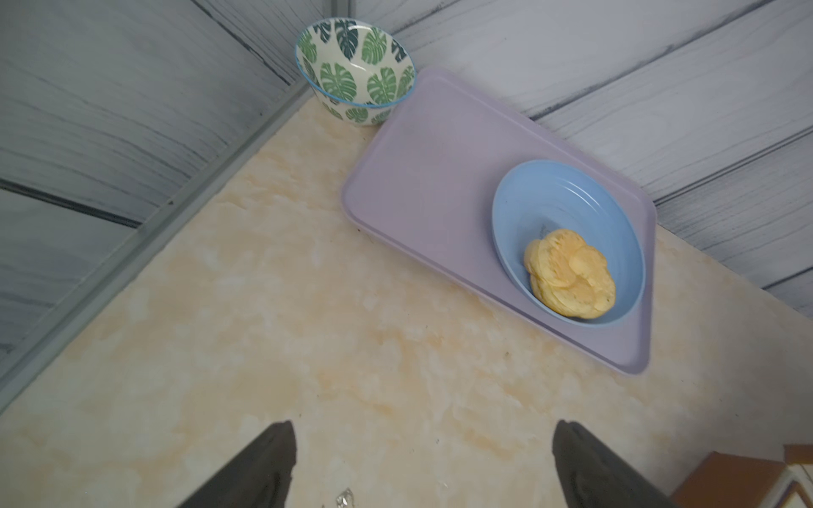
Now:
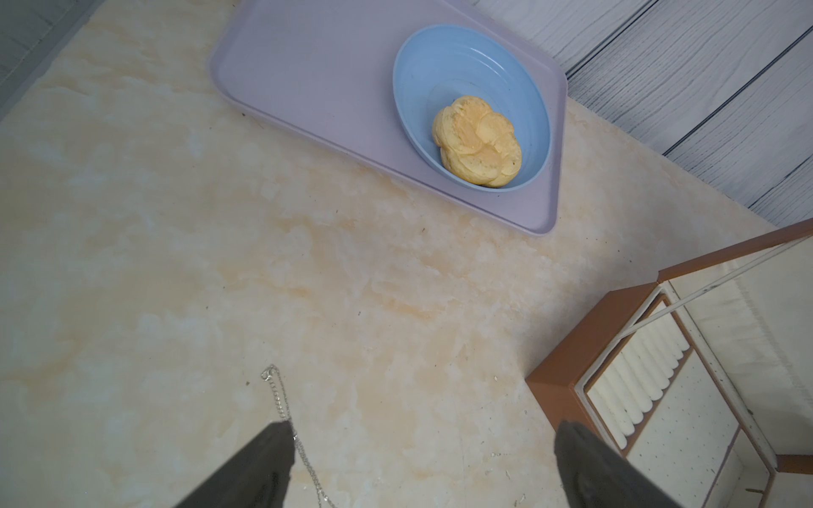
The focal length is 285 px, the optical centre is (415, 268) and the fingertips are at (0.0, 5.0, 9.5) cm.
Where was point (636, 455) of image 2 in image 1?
out of view
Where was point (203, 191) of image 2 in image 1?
[315, 297]
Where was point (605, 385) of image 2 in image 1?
out of view
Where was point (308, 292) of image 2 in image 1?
[391, 411]
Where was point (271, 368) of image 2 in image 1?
[347, 493]
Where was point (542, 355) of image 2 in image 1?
out of view
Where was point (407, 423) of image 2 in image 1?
out of view
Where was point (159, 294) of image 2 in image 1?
[263, 396]
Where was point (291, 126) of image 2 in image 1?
[398, 245]
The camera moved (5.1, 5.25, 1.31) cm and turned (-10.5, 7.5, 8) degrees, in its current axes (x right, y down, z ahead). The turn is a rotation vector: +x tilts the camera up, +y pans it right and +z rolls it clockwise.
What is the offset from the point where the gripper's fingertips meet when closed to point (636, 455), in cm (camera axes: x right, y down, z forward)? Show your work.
Same point in image 1: out of view, so can't triangulate
Depth by eye ≈ 24.1 cm
Right of the camera ≈ 18.7 cm
Down from the camera ≈ 14.8 cm
Offset = (right, down, depth) − fingertips = (18.7, 14.8, 24.1) − (0.0, 5.0, 9.5) = (18.7, 9.8, 14.6) cm
Would closing now pinch that exact spot? no
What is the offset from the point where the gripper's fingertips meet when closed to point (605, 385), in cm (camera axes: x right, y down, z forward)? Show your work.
Same point in image 1: out of view, so can't triangulate
Depth by eye ≈ 24.5 cm
Right of the camera ≈ 16.3 cm
Down from the camera ≈ 9.4 cm
Offset = (right, down, depth) − fingertips = (16.3, 9.4, 24.5) − (0.0, 5.0, 9.5) = (16.3, 4.4, 15.0) cm
Would closing now pinch that exact spot? no
